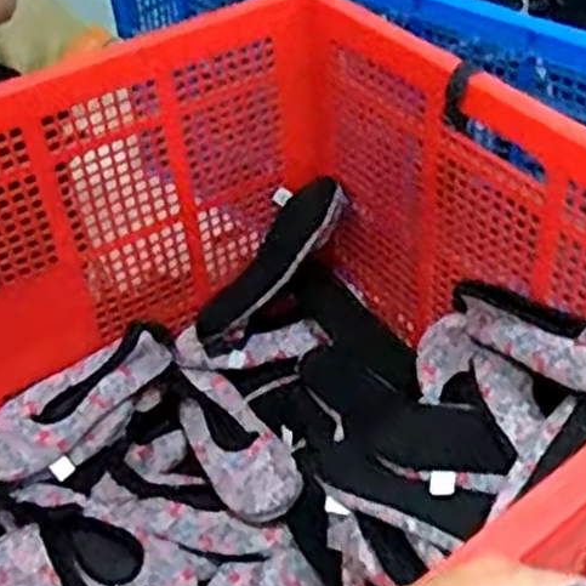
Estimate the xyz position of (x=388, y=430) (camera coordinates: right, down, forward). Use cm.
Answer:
(11.2, 16.0, 102.3)

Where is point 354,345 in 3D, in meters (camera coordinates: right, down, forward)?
(0.083, 0.069, 1.169)

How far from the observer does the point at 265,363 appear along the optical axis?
1168 millimetres

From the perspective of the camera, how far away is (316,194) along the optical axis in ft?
3.74

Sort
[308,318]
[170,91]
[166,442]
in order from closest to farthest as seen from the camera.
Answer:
[170,91] < [166,442] < [308,318]

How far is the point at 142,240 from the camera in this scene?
3.507 feet

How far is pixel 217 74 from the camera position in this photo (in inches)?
39.26

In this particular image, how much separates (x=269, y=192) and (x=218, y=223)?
0.08 m

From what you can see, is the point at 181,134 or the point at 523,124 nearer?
the point at 523,124

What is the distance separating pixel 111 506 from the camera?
102.1cm

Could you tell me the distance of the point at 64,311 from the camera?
3.457ft

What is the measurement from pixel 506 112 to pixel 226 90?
35.0 cm

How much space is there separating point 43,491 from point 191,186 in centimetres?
39.7

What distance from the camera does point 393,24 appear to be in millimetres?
1053

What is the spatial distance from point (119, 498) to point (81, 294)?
244 mm

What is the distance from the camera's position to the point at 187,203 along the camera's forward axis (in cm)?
108.2

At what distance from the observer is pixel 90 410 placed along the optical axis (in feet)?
3.42

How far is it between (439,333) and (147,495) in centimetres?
38.9

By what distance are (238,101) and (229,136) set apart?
0.155ft

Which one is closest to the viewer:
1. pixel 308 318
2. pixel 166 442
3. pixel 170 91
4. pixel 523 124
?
pixel 523 124

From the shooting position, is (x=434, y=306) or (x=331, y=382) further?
(x=331, y=382)

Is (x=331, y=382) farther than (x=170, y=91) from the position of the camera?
Yes

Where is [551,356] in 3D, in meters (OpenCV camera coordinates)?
(0.232, 0.056, 0.778)
